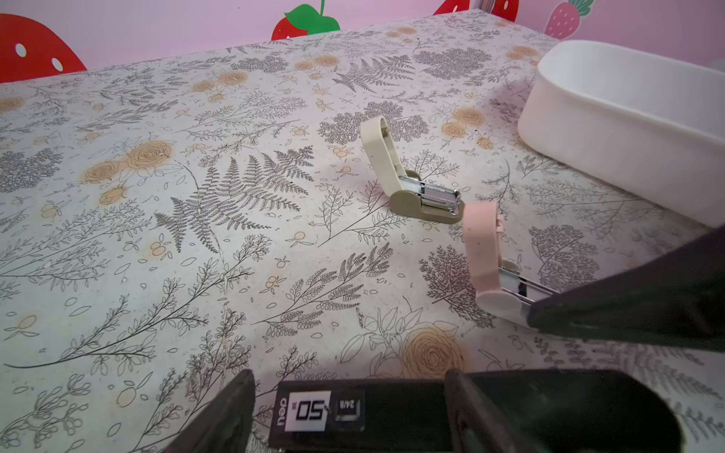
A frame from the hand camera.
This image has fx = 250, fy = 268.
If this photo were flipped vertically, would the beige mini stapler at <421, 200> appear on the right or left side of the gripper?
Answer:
right
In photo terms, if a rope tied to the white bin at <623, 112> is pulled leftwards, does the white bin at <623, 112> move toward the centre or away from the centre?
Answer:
toward the centre
